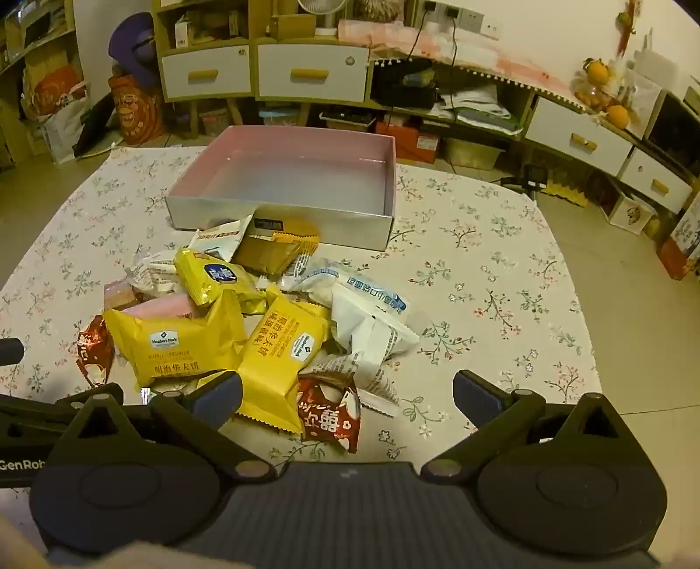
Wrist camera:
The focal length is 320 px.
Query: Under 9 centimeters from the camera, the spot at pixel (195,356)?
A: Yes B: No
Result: B
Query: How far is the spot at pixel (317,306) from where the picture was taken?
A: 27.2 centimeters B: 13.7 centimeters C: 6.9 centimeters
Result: A
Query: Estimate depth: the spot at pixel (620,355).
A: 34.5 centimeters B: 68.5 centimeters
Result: B
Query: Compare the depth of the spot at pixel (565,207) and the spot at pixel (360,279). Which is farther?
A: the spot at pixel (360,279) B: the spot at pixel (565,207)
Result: B
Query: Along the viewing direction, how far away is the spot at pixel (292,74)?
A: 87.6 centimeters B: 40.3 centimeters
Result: A
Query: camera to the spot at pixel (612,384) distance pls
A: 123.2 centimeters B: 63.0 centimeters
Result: B
